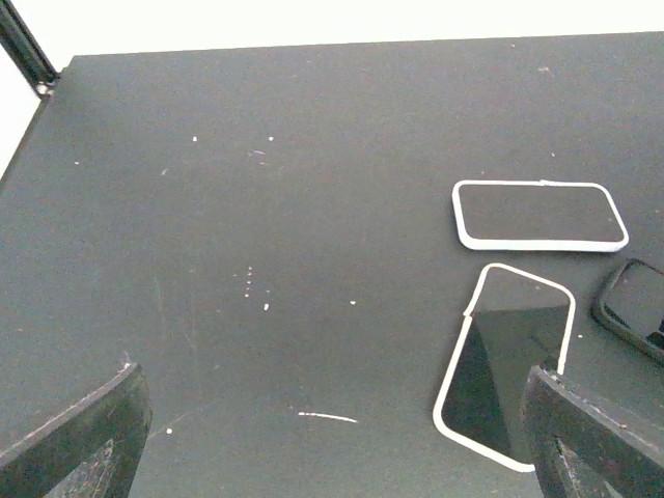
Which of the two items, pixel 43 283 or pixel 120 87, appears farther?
pixel 120 87

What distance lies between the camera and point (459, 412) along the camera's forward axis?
0.287 m

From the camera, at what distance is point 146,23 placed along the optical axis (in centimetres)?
52.4

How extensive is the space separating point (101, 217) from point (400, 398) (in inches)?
12.86

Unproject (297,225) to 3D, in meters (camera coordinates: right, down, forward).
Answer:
(-0.034, -0.024, 0.388)

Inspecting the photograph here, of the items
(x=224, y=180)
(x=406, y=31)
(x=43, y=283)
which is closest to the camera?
(x=43, y=283)

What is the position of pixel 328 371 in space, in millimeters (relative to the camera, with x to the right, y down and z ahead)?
(-4, 92, 312)

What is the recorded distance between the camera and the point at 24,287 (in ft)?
1.163

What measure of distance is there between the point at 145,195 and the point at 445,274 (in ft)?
0.995

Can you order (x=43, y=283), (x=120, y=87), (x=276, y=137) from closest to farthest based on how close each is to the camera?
(x=43, y=283) < (x=276, y=137) < (x=120, y=87)

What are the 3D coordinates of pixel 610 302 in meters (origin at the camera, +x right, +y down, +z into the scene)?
(0.235, 0.043, 0.341)

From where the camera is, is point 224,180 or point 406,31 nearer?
point 224,180

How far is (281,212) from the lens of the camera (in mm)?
397

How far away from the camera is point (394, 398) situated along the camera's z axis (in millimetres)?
300

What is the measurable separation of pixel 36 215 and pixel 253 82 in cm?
28.6

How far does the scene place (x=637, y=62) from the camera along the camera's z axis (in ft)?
1.726

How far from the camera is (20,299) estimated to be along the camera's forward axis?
0.348m

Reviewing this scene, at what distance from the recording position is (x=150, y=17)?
51.8 cm

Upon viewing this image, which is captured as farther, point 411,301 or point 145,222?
point 145,222

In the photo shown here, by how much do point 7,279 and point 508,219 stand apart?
458 millimetres

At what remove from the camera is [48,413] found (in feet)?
0.223

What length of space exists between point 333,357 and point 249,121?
29.5 centimetres

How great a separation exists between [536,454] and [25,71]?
27.68 inches
